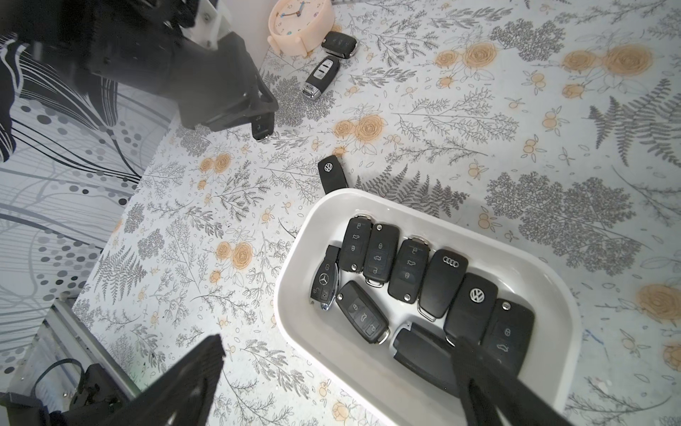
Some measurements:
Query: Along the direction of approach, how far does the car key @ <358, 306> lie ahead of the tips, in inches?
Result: 5.3 in.
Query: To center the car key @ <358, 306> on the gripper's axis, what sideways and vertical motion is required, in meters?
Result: Right by 0.023 m, down by 0.121 m.
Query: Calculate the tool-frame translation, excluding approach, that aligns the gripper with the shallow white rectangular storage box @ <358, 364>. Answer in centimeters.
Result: Right by 2.2 cm, down by 16.1 cm.
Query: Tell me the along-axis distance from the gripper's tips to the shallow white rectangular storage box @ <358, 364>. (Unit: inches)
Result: 3.9 in.
